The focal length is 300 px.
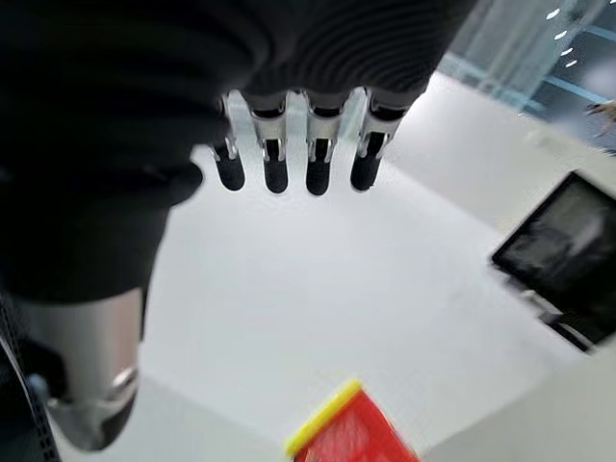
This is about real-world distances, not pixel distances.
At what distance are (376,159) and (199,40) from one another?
128 millimetres

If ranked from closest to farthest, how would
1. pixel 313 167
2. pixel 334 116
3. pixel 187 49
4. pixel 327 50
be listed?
pixel 187 49 → pixel 327 50 → pixel 334 116 → pixel 313 167

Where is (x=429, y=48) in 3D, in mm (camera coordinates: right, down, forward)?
(33, -48, 74)

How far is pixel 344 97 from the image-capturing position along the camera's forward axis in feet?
0.400

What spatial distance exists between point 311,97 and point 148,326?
2.708 feet

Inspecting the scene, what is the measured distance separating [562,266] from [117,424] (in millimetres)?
1380

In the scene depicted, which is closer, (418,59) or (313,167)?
(418,59)

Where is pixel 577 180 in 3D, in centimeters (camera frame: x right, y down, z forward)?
(93.4, -21.5, 99.8)

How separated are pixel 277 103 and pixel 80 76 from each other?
0.089 metres

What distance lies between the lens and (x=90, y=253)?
0.166 ft

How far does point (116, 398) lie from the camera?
63mm

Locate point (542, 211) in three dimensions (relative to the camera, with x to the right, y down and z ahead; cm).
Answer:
(87.1, -12.1, 106.6)

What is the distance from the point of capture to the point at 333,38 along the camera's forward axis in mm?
69

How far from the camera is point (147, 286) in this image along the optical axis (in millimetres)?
62

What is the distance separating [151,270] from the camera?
6.2 cm

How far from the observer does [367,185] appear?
0.189 m

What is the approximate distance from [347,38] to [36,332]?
8.6 cm

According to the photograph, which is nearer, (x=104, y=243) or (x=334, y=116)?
(x=104, y=243)

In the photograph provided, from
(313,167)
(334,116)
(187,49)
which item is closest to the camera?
(187,49)

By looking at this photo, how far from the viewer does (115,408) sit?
0.209 feet

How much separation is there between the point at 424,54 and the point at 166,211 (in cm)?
7.1

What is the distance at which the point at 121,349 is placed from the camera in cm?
6.0

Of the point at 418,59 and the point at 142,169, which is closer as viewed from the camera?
the point at 142,169
